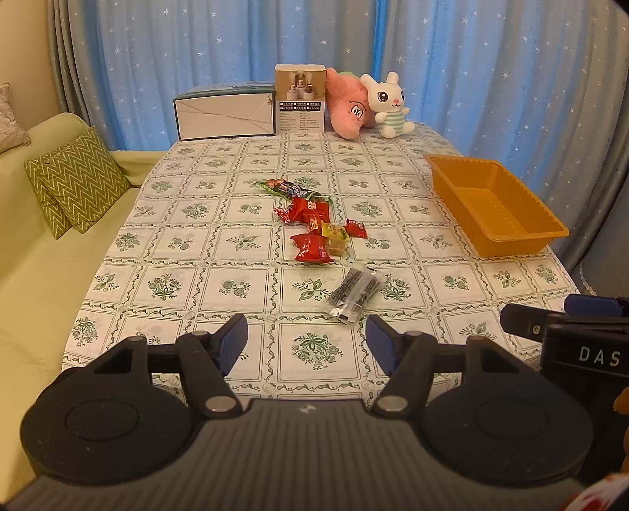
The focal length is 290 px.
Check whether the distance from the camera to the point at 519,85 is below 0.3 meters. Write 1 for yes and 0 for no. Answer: 0
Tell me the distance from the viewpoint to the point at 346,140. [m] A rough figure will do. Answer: 0.72 meters
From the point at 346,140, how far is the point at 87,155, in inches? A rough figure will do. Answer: 43 inches
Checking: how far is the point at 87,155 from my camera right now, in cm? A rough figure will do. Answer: 96 centimeters
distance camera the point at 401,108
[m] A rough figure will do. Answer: 0.72 meters
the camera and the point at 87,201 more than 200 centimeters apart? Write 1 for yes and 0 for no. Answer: 0
